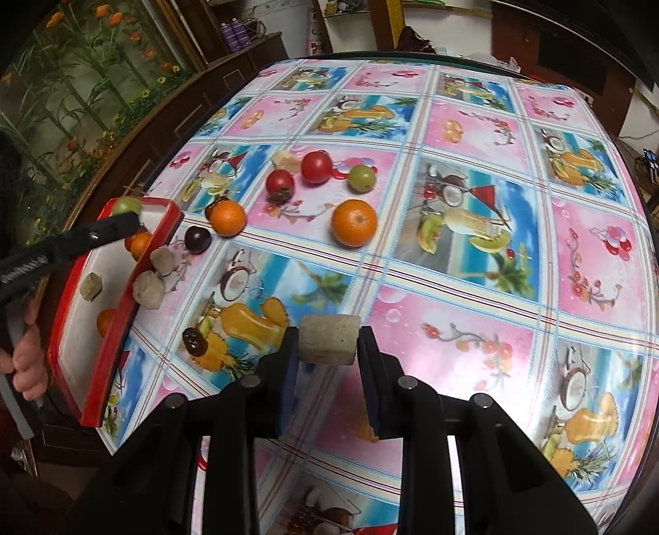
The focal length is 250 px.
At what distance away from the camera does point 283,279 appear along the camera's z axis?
0.20 meters

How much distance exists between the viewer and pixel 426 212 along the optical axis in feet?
0.63

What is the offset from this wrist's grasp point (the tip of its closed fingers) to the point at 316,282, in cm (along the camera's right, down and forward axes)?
(-0.8, -2.8, 5.8)

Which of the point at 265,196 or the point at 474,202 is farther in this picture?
the point at 265,196

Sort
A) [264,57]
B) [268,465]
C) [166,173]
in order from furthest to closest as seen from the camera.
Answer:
[264,57], [166,173], [268,465]

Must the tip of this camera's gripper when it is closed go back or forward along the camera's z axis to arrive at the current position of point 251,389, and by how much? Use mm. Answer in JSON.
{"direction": "back", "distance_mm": 56}

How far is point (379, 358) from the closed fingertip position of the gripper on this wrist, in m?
0.04

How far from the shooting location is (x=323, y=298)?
18.0 cm

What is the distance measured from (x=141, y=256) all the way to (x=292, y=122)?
0.26m

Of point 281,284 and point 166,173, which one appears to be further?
point 166,173

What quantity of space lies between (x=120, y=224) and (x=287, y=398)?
15.9 centimetres

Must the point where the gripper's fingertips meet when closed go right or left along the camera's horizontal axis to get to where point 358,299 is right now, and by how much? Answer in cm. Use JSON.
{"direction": "right", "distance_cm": 2.1}

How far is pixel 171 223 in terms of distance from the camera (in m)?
0.25

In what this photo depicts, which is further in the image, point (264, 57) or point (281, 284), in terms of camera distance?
point (264, 57)

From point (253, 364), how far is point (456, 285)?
15.5 cm

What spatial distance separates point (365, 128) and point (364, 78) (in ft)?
0.58

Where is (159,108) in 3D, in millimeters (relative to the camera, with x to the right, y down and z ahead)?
(-730, -711, 750)

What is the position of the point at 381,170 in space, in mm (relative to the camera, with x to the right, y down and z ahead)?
(52, -94, 222)

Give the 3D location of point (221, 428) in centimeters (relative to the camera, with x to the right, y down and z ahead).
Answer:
(-2.9, 4.3, 5.5)

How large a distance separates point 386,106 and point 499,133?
0.491ft

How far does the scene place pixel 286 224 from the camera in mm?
219

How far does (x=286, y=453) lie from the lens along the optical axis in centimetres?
13.6

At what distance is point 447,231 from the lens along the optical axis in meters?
0.18

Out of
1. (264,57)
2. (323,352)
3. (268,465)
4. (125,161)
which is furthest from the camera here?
(264,57)

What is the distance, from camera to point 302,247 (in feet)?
0.67

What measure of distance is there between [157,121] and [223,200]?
102.5 centimetres

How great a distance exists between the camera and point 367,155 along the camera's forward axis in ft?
0.77
